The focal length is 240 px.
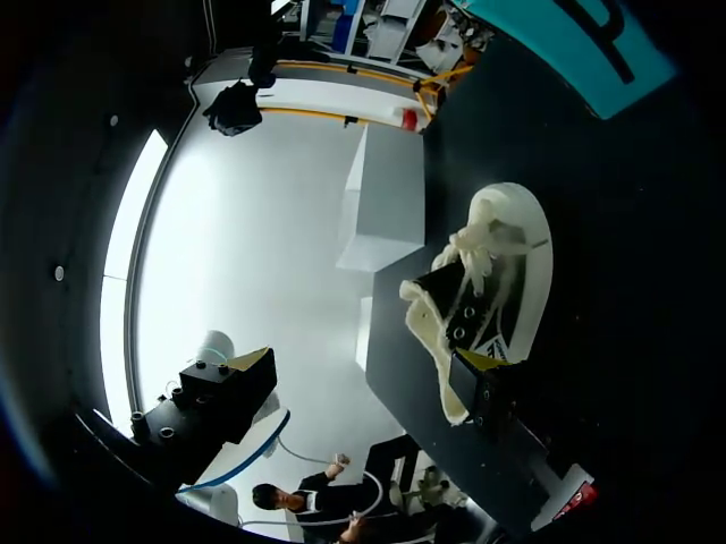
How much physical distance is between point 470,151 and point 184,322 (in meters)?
1.961

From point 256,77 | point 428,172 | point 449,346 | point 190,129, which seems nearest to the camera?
point 449,346

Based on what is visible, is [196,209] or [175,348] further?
[196,209]

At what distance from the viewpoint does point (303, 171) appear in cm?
172.7

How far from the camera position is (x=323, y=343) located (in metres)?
1.601

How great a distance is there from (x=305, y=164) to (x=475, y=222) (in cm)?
183.0

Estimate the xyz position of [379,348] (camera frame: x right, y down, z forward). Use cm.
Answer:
(4.3, 23.3, 67.7)

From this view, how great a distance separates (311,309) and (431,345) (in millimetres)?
1461

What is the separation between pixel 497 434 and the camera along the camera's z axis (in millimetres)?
57

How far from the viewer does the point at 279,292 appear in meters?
1.584

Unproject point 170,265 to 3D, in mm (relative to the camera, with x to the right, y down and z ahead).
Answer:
(-1522, -28, 1426)

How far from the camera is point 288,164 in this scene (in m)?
1.713

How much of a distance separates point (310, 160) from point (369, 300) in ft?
3.920

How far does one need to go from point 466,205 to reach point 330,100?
219.6 centimetres

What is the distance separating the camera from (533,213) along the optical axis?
0.174m

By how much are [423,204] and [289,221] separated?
53.97 inches

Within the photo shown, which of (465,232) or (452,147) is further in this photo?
(452,147)

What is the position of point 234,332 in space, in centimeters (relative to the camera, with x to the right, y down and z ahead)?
(-92.7, 45.0, 148.2)

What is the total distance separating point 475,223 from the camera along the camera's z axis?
18.5cm

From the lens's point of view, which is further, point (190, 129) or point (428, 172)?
point (190, 129)

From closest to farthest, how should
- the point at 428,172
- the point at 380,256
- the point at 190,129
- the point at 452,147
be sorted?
1. the point at 452,147
2. the point at 428,172
3. the point at 380,256
4. the point at 190,129

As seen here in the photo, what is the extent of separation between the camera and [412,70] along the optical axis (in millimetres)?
1653

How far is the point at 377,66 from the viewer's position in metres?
1.648
